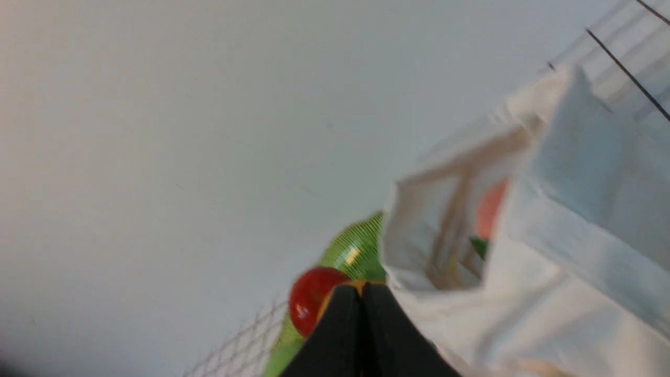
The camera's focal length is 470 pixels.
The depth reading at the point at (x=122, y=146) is 65.0 centimeters.
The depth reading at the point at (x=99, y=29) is 55.1 centimeters.
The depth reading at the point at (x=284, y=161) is 65.0 centimeters.
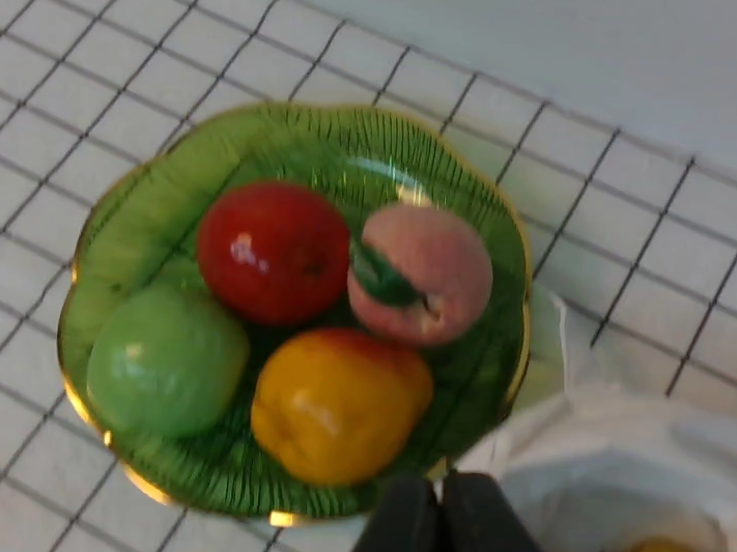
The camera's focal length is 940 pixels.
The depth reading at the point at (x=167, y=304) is 46.5 centimeters.
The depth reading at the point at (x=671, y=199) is 56.1 centimeters.
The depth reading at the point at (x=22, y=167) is 59.9 centimeters.
